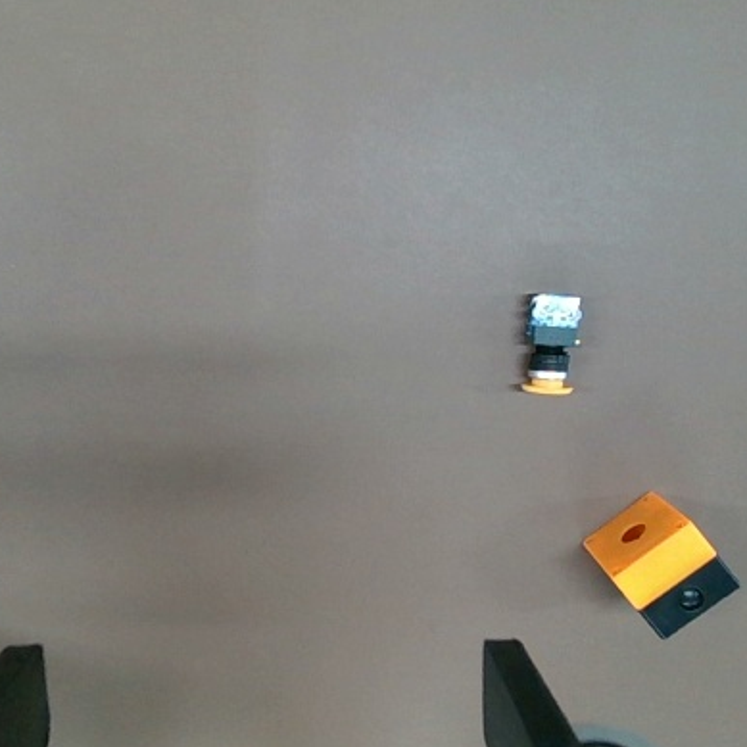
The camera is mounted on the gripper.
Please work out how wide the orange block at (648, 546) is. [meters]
0.070 m
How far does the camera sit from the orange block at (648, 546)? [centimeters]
55.2 cm
